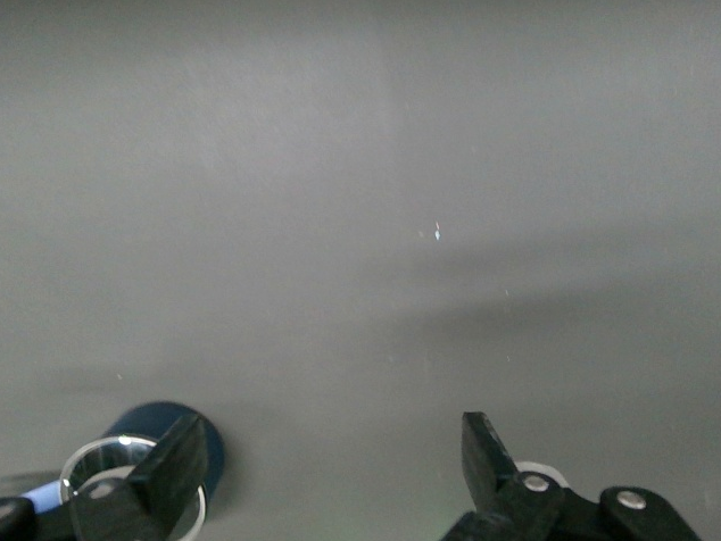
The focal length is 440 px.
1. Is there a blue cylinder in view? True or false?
true
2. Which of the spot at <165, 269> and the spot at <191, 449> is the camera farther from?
spot at <165, 269>
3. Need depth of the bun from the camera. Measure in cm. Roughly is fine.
not in this picture
